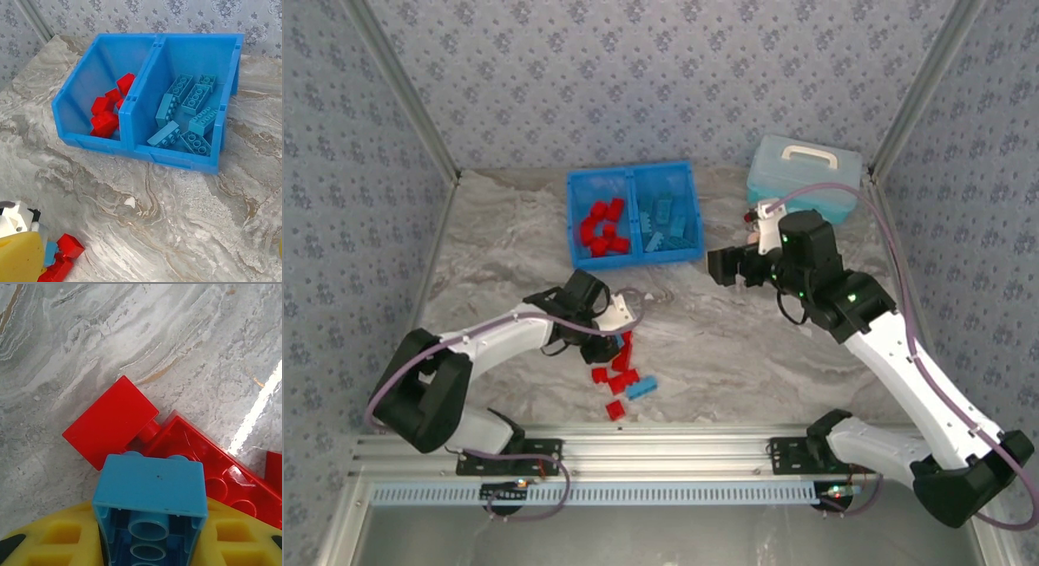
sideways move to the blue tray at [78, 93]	left 161 mm
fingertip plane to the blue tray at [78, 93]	418 mm
